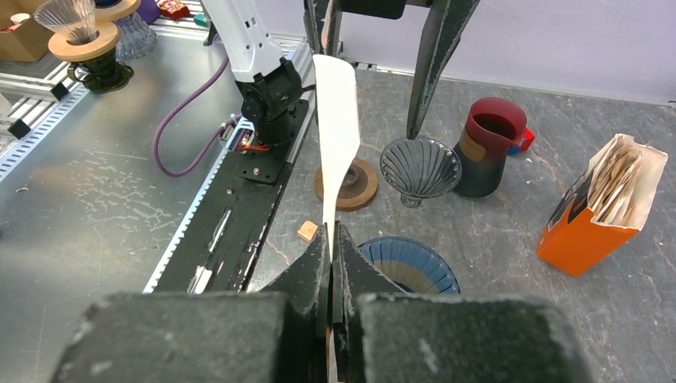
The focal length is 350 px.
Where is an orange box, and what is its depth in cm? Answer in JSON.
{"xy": [578, 239], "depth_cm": 40.3}
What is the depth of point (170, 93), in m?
0.689
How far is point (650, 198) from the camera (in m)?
0.372
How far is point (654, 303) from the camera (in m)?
0.436
